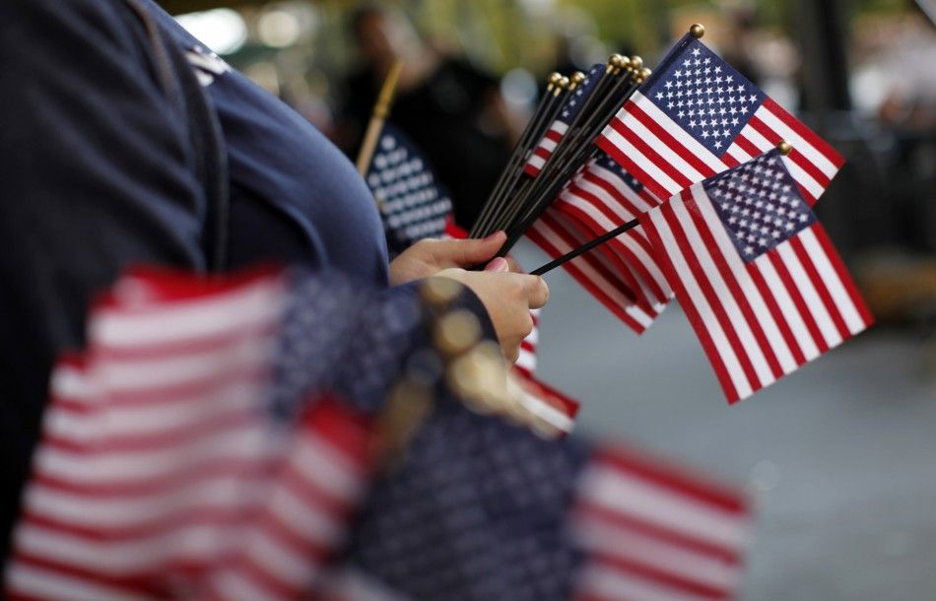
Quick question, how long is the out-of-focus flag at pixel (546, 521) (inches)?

6.1 inches end to end.

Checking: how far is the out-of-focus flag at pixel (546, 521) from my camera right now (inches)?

Its depth is about 32.2 inches.

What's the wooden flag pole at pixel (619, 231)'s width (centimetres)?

I'd estimate 0.4 centimetres.

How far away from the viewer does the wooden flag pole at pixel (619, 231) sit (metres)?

1.152 metres from the camera.

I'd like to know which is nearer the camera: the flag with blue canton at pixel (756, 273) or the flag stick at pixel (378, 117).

The closer one is the flag with blue canton.

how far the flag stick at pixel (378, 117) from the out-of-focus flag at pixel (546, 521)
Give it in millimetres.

Roughly 667 millimetres in a straight line.

